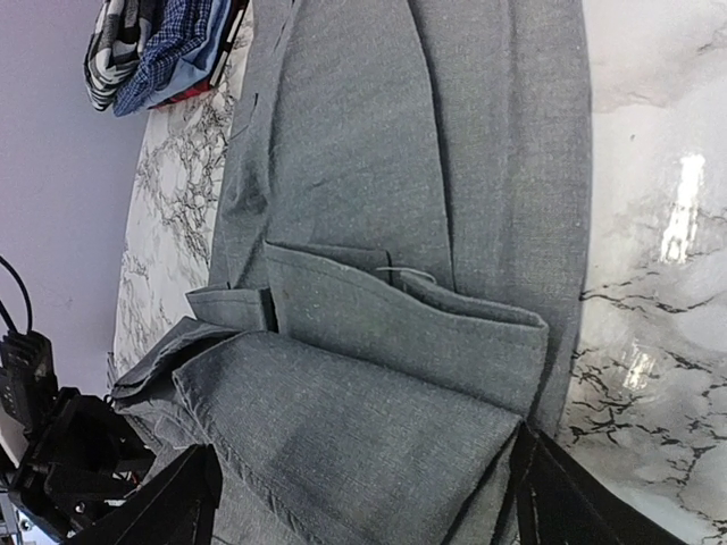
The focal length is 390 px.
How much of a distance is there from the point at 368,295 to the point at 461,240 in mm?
42

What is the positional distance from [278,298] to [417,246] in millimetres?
76

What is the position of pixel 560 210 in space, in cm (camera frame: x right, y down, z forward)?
(6.7, -1.9, 11.4)

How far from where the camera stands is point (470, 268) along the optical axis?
0.439 feet

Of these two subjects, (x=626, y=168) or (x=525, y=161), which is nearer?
(x=626, y=168)

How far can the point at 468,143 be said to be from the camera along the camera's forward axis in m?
0.137

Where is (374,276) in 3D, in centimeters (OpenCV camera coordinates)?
(0.8, 0.3, 15.3)

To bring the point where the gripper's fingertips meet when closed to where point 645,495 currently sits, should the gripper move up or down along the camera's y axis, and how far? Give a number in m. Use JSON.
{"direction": "down", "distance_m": 0.018}

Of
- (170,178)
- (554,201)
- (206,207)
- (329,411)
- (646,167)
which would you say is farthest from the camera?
(170,178)

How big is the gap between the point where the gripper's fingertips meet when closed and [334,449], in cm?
4.2

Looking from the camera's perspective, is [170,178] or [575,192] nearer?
[575,192]

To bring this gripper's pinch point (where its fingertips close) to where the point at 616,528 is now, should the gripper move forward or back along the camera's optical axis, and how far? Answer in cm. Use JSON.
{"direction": "back", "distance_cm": 4.5}

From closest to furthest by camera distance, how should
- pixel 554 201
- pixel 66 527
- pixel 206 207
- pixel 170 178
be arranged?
pixel 554 201
pixel 66 527
pixel 206 207
pixel 170 178

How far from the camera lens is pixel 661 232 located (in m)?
0.090

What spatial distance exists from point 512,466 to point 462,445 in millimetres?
18

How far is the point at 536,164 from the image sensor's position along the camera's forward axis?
120 mm

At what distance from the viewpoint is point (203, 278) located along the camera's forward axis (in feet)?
0.982

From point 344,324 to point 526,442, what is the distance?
0.307 ft

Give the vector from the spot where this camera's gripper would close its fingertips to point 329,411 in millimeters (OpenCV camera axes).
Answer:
(-10, 1, 46)

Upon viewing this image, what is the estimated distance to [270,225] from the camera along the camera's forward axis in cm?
20.9

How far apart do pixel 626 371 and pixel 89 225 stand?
2.311 ft

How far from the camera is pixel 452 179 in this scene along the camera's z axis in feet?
0.462

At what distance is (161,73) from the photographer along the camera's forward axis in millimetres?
289

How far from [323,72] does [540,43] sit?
10.7cm

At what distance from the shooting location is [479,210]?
13.3 cm

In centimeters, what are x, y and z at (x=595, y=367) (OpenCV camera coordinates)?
(7.4, 3.0, 10.2)
